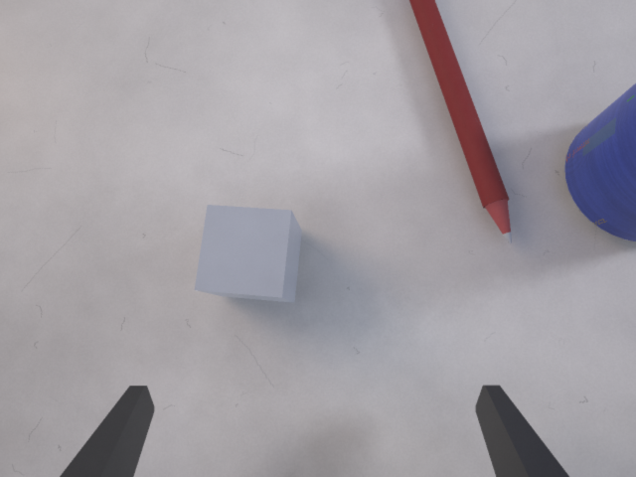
depth of the block located at (249, 253) = 13.6 cm
pixel (518, 46) camera range = 17.6 cm
the pen located at (463, 114) observed depth = 16.2 cm
pixel (54, 93) distance from lens = 19.1 cm
the pen located at (463, 114) to the block located at (249, 253) straight line = 10.1 cm
pixel (545, 63) depth value = 17.4 cm
3D distance between pixel (119, 383) and pixel (148, 50) = 14.9 cm
